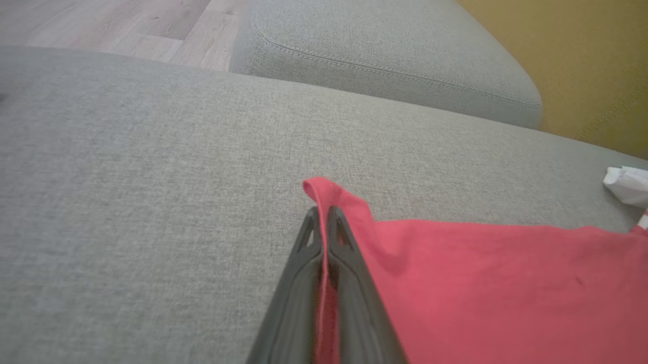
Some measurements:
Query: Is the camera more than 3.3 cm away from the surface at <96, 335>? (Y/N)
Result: Y
